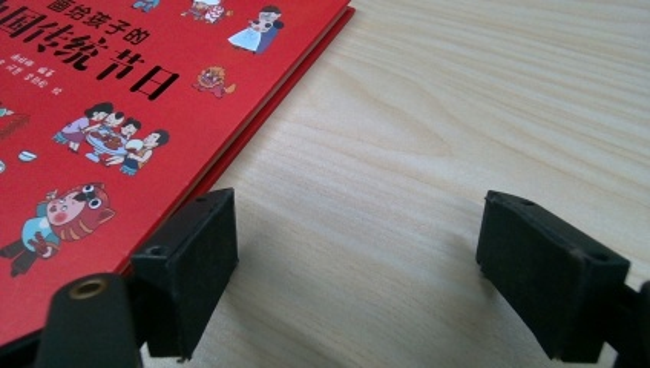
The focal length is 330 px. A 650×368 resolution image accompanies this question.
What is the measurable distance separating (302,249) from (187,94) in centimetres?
7.1

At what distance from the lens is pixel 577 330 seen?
0.059m

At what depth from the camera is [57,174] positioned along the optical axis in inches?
4.12

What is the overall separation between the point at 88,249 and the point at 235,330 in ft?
0.155

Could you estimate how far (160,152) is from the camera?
0.358ft

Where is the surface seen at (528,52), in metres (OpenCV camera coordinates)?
(0.092, -0.059, 0.150)

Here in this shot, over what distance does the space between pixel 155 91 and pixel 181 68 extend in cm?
1.4

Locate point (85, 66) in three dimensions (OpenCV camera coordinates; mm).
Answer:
(-93, -46, 128)

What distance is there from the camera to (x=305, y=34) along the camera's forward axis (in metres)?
0.139

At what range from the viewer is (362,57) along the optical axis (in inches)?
5.83

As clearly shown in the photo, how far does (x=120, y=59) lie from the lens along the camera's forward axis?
0.131 m

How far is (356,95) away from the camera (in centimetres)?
13.7

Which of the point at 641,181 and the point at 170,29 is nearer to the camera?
the point at 641,181

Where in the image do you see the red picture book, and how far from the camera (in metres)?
[115, 98], 0.120 metres

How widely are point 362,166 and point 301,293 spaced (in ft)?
0.160

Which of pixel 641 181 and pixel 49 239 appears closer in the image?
pixel 49 239

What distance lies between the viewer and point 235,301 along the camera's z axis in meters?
0.096

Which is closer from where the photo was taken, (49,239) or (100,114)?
(49,239)
